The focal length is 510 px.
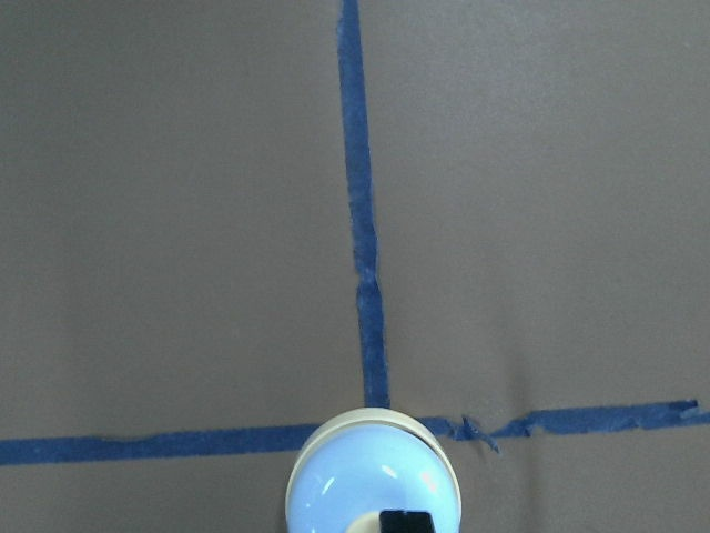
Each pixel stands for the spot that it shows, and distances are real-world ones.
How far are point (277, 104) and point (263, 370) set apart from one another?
11.1 centimetres

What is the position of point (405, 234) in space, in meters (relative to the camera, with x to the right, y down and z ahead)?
(0.020, -0.012, 0.209)

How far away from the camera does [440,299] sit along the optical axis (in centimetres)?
20.7

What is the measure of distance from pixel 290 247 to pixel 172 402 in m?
0.08

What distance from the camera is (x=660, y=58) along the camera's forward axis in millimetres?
211

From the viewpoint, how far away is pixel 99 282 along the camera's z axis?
0.698ft

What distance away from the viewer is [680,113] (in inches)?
8.22

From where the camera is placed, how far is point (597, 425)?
20.3 centimetres

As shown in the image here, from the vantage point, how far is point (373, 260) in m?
0.21

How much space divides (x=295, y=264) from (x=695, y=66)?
0.604 feet

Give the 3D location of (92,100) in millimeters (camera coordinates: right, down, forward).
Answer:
(-111, -69, 216)

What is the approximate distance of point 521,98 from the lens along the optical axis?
0.694 ft

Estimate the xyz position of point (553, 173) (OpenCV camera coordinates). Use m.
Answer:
(0.080, -0.037, 0.209)

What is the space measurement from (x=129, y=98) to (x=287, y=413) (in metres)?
0.15

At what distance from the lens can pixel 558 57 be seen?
0.21 m

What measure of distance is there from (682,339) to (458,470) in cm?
10.3

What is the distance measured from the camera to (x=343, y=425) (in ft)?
0.60

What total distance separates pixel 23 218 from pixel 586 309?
0.769 feet
